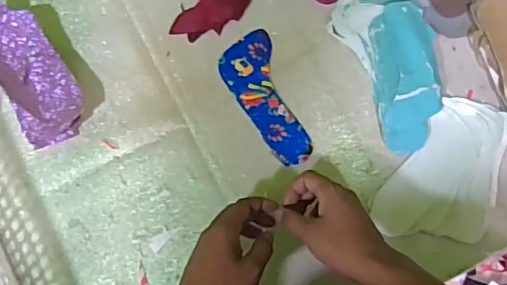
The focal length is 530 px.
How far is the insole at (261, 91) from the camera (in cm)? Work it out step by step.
Edge pixels: (244, 35), (296, 166)
Actual size ≈ 18.5 cm
Size in pixels = sqrt((296 - 244)^2 + (166 - 35)^2) = 141 px
Depth = focal length * actual size / size in pixels = 530 * 18.5 / 141 = 69.5 cm
